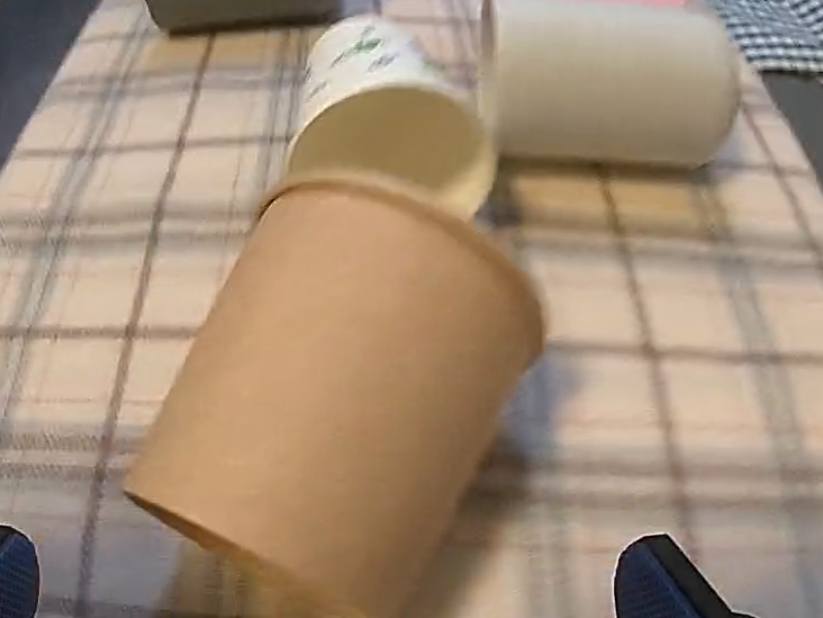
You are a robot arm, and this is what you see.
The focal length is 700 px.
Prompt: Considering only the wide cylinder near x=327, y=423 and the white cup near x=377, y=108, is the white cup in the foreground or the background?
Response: the background

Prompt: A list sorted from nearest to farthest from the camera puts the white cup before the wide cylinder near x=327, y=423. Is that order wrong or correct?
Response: wrong

